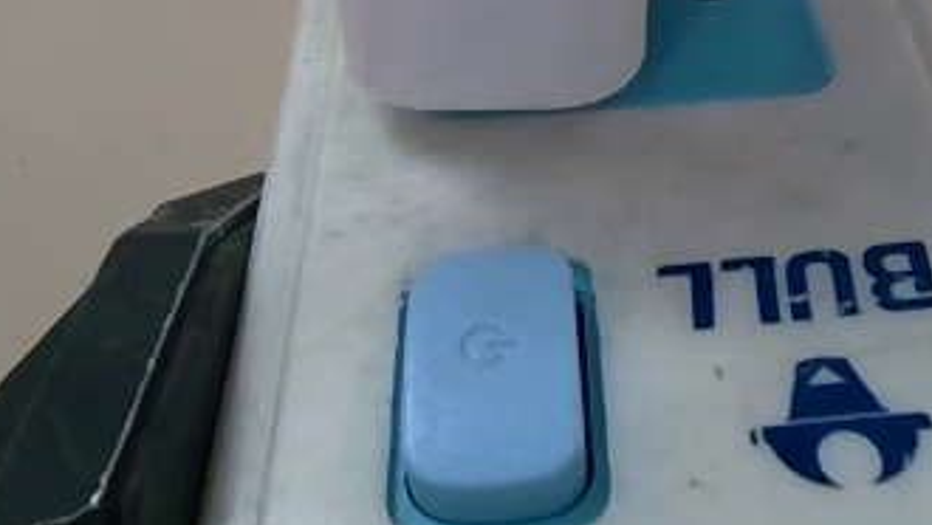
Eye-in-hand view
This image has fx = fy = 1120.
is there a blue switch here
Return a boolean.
true
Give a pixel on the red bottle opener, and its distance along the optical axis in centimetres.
not found
